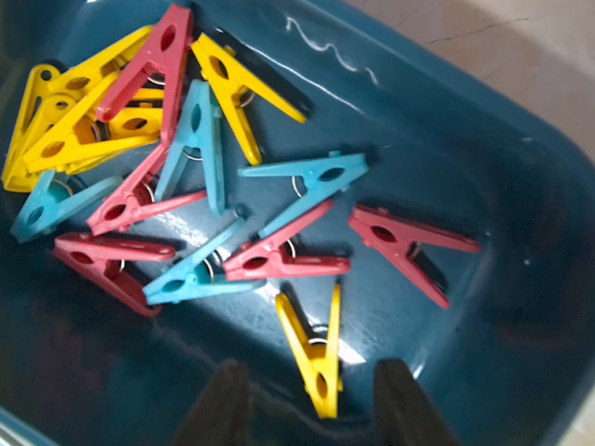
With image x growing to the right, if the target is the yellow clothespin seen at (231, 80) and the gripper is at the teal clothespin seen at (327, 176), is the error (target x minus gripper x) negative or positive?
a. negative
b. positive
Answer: a
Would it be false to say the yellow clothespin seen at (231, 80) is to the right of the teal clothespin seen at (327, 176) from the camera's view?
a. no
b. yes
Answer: b
